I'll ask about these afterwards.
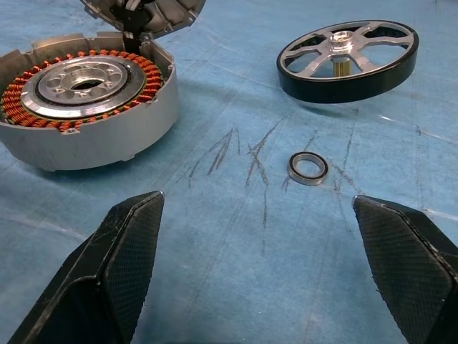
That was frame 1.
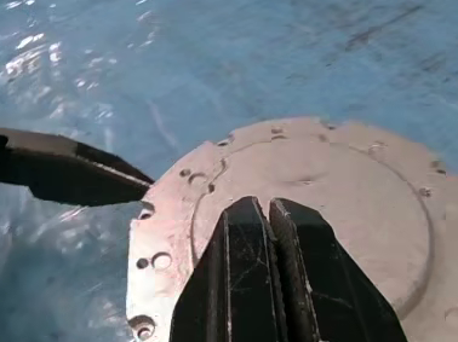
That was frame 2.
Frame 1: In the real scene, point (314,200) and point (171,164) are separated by 7.4 cm, point to point.
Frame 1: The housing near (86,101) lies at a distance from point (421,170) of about 17.6 cm.
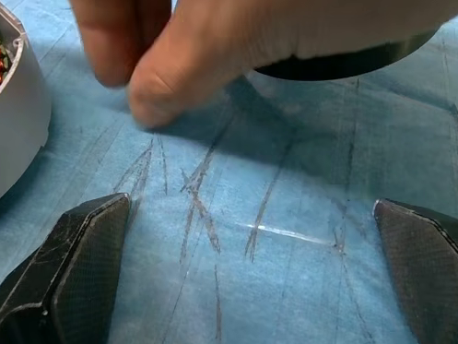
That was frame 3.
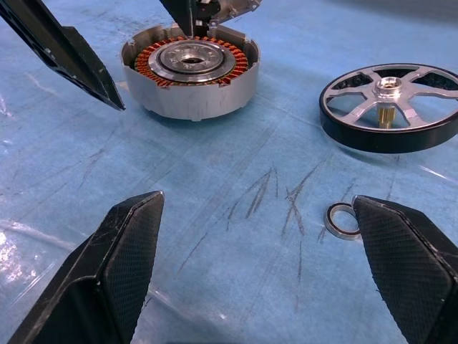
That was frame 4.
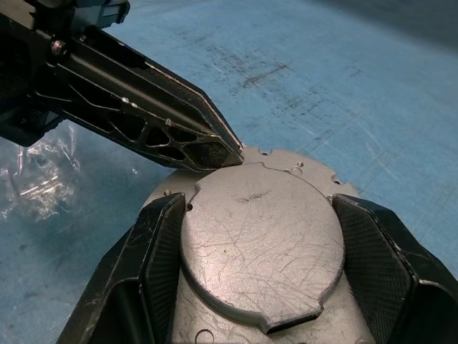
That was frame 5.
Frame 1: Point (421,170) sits 14.7 cm from the camera.
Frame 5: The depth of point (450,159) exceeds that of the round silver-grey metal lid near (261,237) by 10.5 cm.
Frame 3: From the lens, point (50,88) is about 13.2 cm away.
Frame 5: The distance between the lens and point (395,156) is 19.0 cm.
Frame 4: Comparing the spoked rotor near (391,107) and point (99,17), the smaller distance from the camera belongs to the spoked rotor near (391,107).
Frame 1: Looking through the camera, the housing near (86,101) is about 13.8 cm away.
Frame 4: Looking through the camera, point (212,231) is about 14.2 cm away.
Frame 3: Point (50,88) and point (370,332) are 13.1 cm apart.
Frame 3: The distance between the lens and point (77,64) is 14.1 cm.
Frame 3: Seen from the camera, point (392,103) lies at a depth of 13.8 cm.
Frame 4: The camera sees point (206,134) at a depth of 18.8 cm.
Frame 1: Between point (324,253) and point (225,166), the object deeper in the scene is point (225,166).
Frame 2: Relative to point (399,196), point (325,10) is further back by 17.2 cm.
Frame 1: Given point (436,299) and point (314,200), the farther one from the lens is point (314,200).
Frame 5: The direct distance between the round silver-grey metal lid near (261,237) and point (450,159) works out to 18.3 cm.
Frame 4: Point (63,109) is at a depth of 20.4 cm.
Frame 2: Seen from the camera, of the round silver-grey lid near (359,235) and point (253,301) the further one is the round silver-grey lid near (359,235).
